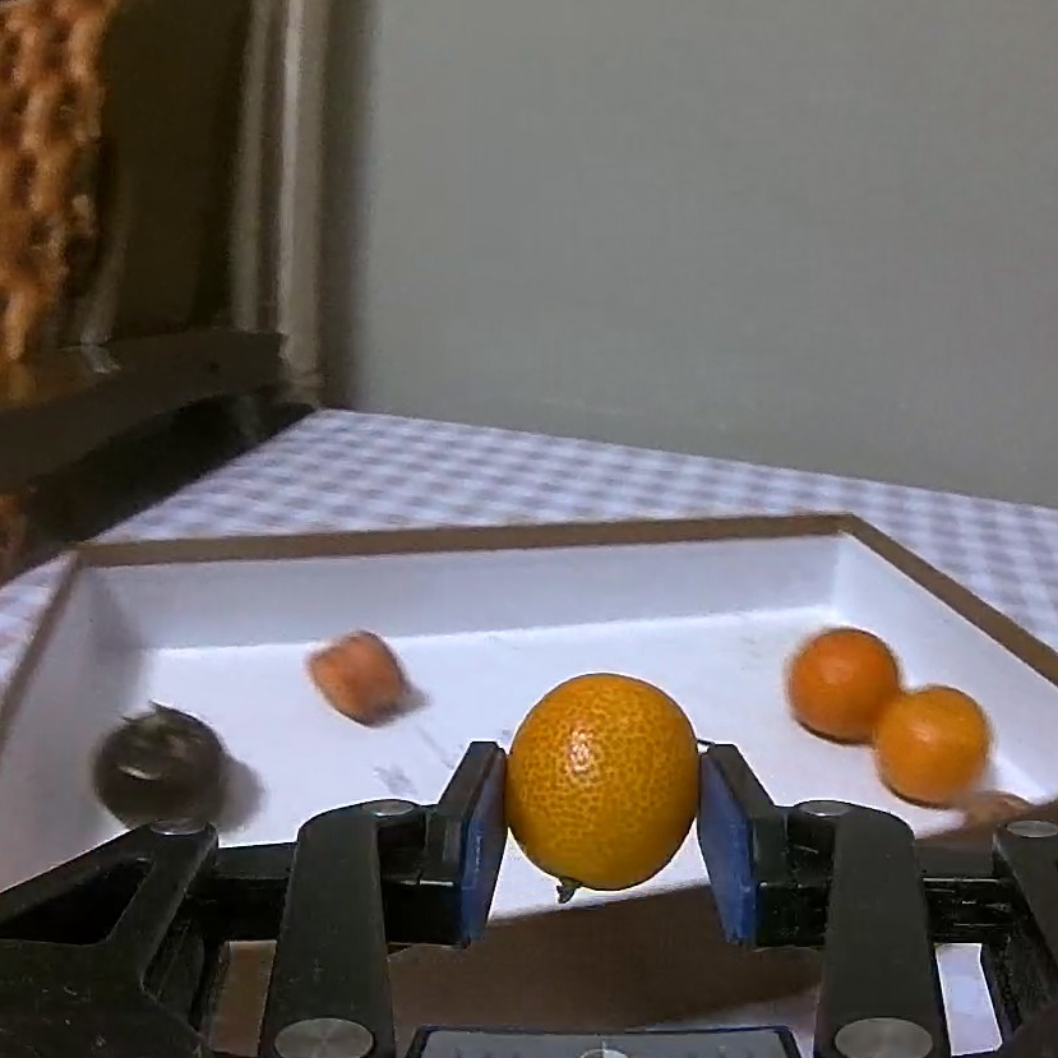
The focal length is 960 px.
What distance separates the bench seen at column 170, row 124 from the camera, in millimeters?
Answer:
About 582 mm
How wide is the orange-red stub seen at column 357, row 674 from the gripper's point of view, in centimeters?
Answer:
About 2.7 cm
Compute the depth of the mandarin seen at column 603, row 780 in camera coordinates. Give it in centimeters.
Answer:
About 14.0 cm
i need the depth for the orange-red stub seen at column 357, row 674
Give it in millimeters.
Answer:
About 304 mm
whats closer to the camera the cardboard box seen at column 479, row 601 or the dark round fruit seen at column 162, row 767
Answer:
The dark round fruit
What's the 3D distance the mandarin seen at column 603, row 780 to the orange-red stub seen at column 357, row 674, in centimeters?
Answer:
About 18.2 cm
